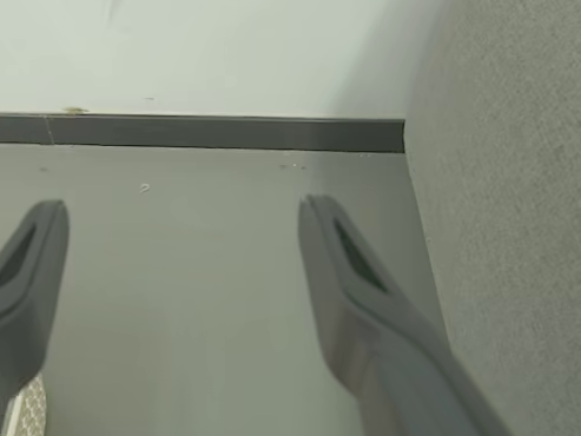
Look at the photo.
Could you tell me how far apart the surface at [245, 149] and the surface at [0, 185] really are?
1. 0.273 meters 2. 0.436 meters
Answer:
1.
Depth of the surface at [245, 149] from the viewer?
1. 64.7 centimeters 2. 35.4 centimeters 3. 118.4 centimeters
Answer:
1.
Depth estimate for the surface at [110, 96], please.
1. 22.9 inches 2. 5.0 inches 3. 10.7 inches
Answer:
1.
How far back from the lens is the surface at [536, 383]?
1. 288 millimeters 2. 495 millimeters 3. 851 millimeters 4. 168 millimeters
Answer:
1.
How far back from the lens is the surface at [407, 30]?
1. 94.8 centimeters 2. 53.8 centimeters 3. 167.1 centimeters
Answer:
2.
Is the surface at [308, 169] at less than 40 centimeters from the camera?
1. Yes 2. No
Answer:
2.
